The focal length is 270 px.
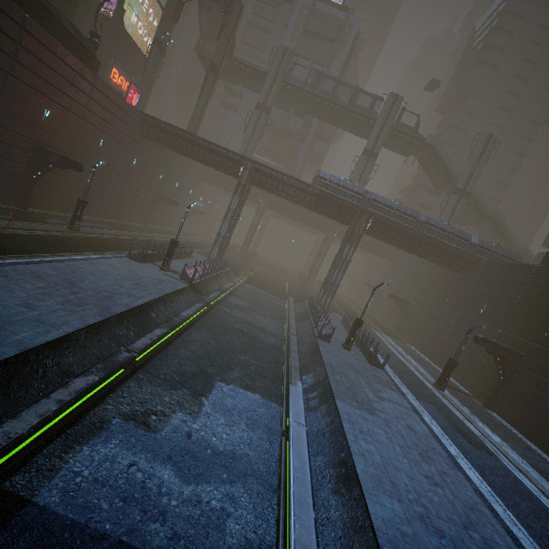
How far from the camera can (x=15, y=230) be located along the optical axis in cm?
1584

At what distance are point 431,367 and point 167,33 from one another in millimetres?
48342

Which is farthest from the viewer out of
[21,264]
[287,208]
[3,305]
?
[287,208]

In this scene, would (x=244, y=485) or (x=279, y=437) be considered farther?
(x=279, y=437)

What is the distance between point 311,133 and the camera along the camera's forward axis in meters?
52.5

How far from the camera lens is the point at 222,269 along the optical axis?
1166 inches

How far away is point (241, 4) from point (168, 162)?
68.7 ft

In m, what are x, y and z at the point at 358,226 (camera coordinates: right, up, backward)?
(9.98, 5.72, -32.41)

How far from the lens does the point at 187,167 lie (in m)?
44.4

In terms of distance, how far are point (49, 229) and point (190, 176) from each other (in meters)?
31.3

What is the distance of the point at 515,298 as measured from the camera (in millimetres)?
23016

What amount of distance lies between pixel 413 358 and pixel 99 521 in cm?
2840

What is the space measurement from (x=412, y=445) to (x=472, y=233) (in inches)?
2114

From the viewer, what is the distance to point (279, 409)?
1162 centimetres

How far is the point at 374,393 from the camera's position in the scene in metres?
14.7

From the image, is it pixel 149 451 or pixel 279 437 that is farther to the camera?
pixel 279 437

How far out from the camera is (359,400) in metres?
13.1

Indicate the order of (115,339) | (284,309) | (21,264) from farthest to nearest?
1. (284,309)
2. (21,264)
3. (115,339)

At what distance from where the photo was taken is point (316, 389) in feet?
45.2

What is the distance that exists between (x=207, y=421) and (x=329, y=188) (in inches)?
995

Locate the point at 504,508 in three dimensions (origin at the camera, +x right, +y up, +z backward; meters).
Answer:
(8.04, -8.16, -9.59)

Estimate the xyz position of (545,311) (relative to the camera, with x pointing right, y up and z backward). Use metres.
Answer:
(19.83, -2.73, -20.11)

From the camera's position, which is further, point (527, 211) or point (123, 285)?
point (527, 211)
